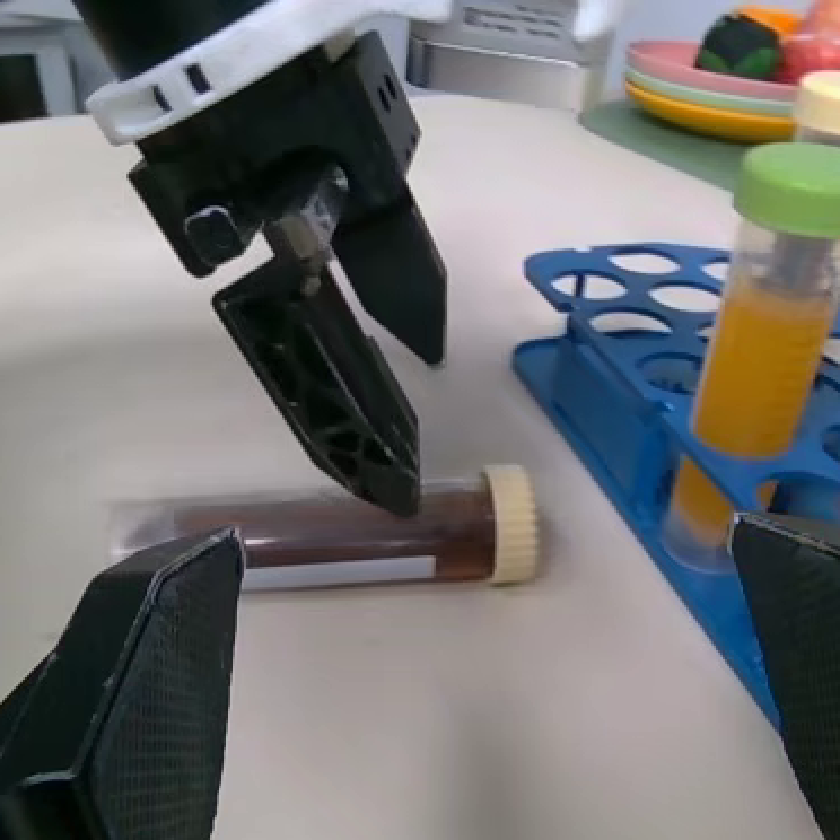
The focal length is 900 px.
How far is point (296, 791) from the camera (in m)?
0.20
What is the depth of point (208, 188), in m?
0.19
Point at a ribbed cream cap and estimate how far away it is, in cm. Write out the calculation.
Location: (513, 502)
Edges: (509, 467), (516, 582)
Size in pixels = sqrt((516 - 509)^2 + (582 - 467)^2) = 115 px
Real size: about 3.2 cm
Distance = focal length * real size / size in pixels = 900 * 3.2 / 115 = 25.0 cm
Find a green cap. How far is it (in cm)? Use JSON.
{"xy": [811, 190], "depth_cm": 19.2}
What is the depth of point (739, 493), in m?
0.23
